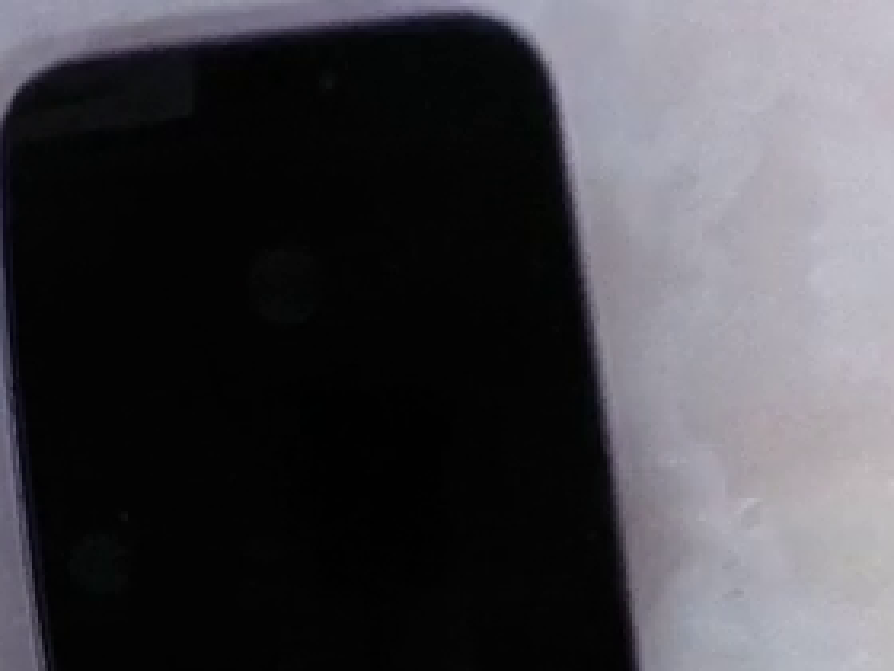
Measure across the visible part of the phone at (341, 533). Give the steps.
True span ≈ 6.9 cm
Opposite edges: (36, 571), (609, 500)
Span in the image = sqrt((609 - 36)^2 + (571 - 500)^2) = 577 px
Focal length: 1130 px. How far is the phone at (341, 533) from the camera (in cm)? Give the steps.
Distance from the camera = focal length * true span / span in the image = 1130 * 6.9 / 577 = 13.5 cm
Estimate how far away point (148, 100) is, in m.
0.137
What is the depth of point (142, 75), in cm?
13.7
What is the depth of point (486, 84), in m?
0.139
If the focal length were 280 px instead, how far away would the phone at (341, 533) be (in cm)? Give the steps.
Distance from the camera = focal length * true span / span in the image = 280 * 6.9 / 577 = 3.3 cm
